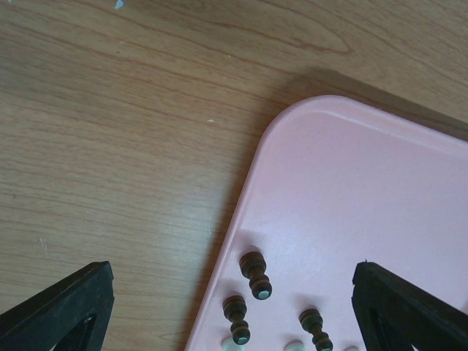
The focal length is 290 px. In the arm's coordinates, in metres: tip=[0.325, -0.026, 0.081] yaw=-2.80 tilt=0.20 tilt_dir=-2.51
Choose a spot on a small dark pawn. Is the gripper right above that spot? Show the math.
Small dark pawn: pixel (252, 263)
Where the gripper would land: (209, 193)
Error right in the picture ≈ 0.023 m
Error up in the picture ≈ -0.042 m
Picture right, in the arm's axes = (cos(yaw), sin(yaw)) = (cos(-2.80), sin(-2.80)) = (-0.942, -0.335)
Picture up, in the arm's axes = (-sin(yaw), cos(yaw)) = (0.335, -0.942)
Move = error right × picture right + error up × picture up = 0.023 × (-0.942, -0.335) + (-0.042) × (0.335, -0.942) = (-0.036, 0.032) m
New position = tip + move = (0.325, -0.026) + (-0.036, 0.032) = (0.289, 0.006) m
Length of the move = √((-0.036)² + 0.032²) = 0.048 m
Lined up (within 0.02 m)? 0.048 ≥ 0.02, so no
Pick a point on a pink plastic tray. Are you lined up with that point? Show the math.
Pink plastic tray: pixel (352, 183)
Where the gripper would land: (209, 193)
Error right in the picture ≈ 0.084 m
Error up in the picture ≈ 0.001 m
Picture right, in the arm's axes = (cos(yaw), sin(yaw)) = (cos(-2.80), sin(-2.80)) = (-0.942, -0.335)
Picture up, in the arm's axes = (-sin(yaw), cos(yaw)) = (0.335, -0.942)
Move = error right × picture right + error up × picture up = 0.084 × (-0.942, -0.335) + 0.001 × (0.335, -0.942) = (-0.079, -0.029) m
New position = tip + move = (0.325, -0.026) + (-0.079, -0.029) = (0.246, -0.055) m
Length of the move = √((-0.079)² + (-0.029)²) = 0.084 m
Lined up (within 0.02 m)? 0.084 ≥ 0.02, so no
